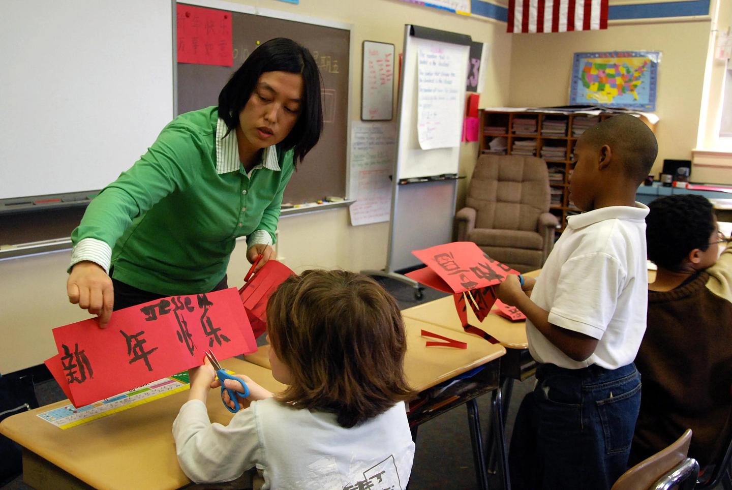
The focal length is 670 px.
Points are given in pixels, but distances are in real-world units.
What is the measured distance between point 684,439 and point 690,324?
0.50 m

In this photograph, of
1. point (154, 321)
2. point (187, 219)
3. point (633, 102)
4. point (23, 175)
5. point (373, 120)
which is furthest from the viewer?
point (633, 102)

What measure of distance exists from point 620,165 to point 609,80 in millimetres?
4663

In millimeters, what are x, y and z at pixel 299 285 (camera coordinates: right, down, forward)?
(-107, 65, 1071)

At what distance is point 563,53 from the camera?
19.3 feet

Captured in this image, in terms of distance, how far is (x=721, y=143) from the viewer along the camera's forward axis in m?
5.43

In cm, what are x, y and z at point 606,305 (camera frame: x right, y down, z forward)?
(50, 13, 138)

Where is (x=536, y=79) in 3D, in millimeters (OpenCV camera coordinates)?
(1538, -1501, 6047)

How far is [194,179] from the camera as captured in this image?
1466mm

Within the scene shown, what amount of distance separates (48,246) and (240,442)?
2132 millimetres

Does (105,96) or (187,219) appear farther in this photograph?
(105,96)

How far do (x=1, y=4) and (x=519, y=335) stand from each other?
2.17m

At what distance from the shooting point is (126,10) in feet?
9.30

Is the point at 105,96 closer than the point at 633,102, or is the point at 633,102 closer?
the point at 105,96

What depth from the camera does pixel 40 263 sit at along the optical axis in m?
2.88

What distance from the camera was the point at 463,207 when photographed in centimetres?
579

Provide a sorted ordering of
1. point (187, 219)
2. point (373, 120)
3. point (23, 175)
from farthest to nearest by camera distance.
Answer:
point (373, 120) → point (23, 175) → point (187, 219)

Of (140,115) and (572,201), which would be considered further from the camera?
(140,115)

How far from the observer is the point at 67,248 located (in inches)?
115

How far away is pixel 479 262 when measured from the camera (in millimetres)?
1784

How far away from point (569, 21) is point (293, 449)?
5045 millimetres

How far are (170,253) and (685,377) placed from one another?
131 cm

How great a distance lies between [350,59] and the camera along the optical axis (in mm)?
4223
